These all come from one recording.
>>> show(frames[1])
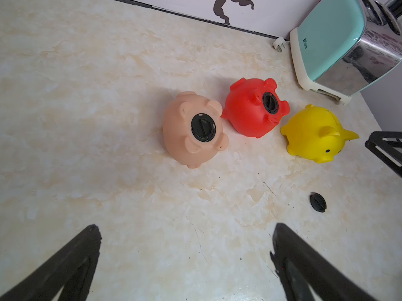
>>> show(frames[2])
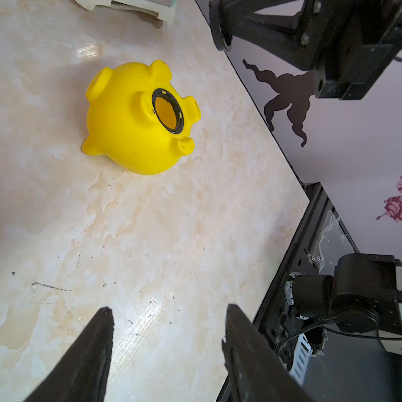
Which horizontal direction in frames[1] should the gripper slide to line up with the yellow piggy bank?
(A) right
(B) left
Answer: (A)
